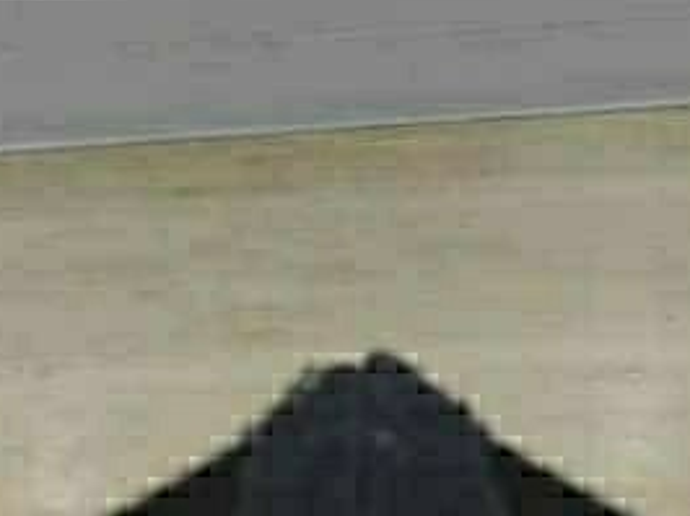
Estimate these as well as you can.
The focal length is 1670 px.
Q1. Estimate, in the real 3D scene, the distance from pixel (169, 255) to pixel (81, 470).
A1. ~235 mm

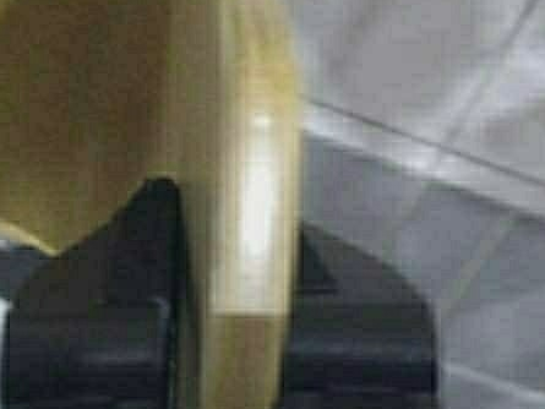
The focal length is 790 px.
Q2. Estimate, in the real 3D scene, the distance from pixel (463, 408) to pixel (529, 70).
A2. ~550 mm

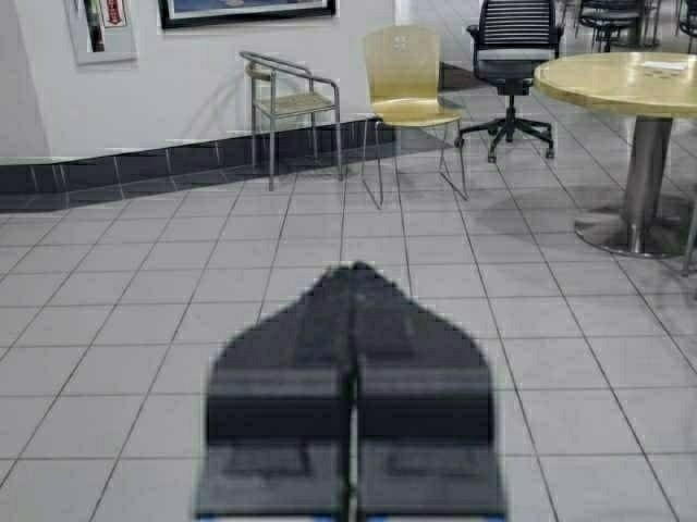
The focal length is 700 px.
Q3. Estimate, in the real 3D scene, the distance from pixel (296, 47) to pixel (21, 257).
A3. ~1614 mm

